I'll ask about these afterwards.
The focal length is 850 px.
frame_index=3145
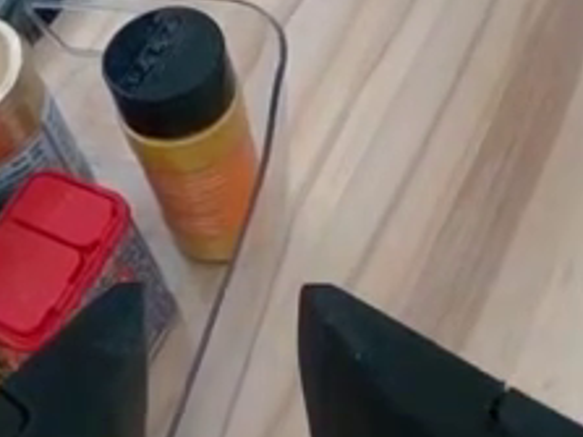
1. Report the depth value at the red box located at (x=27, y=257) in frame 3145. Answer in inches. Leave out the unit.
11.3
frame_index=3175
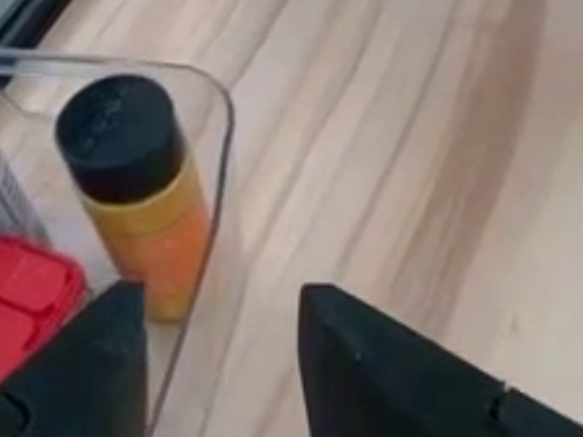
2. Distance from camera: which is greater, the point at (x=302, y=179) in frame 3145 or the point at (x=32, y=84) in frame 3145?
point at (x=302, y=179) in frame 3145
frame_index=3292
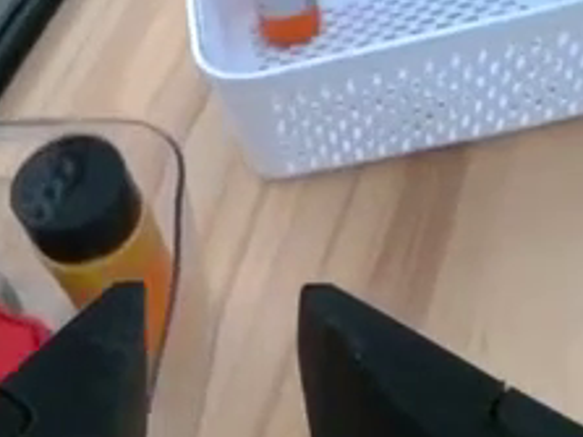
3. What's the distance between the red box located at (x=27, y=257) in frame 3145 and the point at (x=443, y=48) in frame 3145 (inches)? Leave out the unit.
9.3
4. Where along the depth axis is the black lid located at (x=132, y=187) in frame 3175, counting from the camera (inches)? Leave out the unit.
11.6
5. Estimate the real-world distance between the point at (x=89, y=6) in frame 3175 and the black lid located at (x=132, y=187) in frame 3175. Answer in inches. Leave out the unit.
9.8
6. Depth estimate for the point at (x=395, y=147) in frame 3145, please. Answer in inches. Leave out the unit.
15.7
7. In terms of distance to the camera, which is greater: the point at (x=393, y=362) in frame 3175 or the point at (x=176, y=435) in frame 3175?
point at (x=176, y=435) in frame 3175
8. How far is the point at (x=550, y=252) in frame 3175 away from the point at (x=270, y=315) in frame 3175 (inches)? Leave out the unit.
4.8
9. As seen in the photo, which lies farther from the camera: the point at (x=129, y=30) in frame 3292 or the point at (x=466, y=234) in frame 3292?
point at (x=129, y=30) in frame 3292
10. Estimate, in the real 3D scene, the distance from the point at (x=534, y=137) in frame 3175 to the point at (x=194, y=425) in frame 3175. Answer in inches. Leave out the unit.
8.1
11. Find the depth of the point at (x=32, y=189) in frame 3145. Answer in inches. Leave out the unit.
11.9
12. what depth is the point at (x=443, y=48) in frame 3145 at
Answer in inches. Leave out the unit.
16.8
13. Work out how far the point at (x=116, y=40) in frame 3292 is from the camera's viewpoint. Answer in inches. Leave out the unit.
20.0
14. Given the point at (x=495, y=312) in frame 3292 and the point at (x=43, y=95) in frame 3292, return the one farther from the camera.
point at (x=43, y=95) in frame 3292
